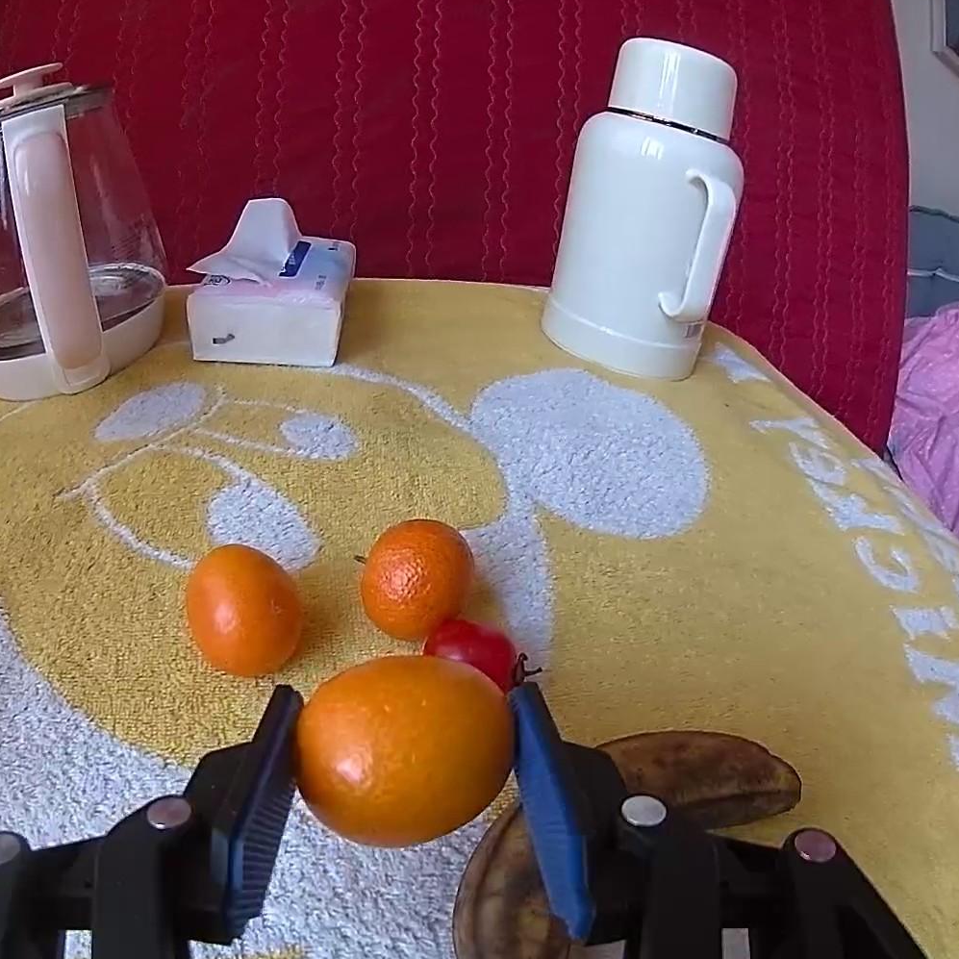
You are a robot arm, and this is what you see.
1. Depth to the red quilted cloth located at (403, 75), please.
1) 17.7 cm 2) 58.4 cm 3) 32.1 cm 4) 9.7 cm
2
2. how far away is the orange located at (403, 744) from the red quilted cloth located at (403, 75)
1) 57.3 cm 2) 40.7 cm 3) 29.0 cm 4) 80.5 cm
4
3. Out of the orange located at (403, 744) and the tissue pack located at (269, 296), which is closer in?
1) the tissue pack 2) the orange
2
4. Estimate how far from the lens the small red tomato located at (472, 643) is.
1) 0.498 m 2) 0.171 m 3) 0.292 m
2
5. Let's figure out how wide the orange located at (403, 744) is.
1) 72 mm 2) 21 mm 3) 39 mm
3
